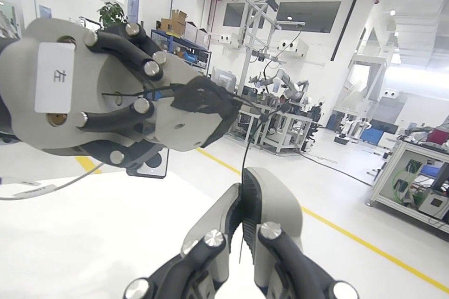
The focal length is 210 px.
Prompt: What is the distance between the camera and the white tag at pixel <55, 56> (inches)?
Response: 4.6 inches from the camera.

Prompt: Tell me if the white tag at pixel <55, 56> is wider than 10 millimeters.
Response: Yes

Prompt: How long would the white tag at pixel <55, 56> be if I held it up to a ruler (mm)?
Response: Estimated 40 millimeters.

